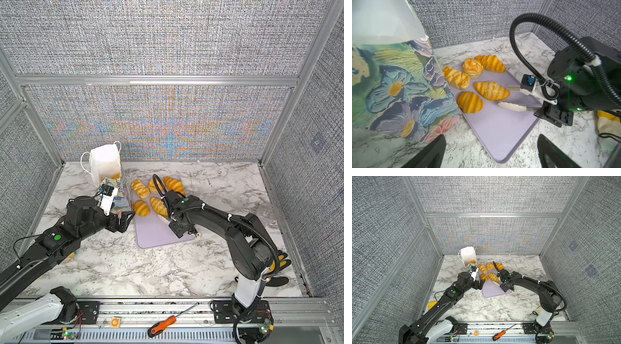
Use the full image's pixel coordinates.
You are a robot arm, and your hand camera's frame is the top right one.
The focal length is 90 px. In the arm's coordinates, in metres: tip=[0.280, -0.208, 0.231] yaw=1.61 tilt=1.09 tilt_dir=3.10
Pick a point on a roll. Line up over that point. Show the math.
Roll: at (469, 102)
Going straight down, the gripper lands at: (477, 151)
Error right in the picture ≈ -0.035 m
Error up in the picture ≈ 0.120 m
Picture right, in the arm's axes = (cos(yaw), sin(yaw)) = (cos(1.61), sin(1.61)) = (-0.039, 0.999)
Picture up, in the arm's axes = (-sin(yaw), cos(yaw)) = (-0.999, -0.039)
Move = error right × picture right + error up × picture up = -0.035 × (-0.039, 0.999) + 0.120 × (-0.999, -0.039) = (-0.119, -0.040) m
New position = tip + move = (0.280, -0.208) + (-0.119, -0.040) = (0.161, -0.248) m
Length of the move = √((-0.119)² + (-0.040)²) = 0.126 m
Lined up already (within 0.02 m)? 0.126 ≥ 0.02, so no
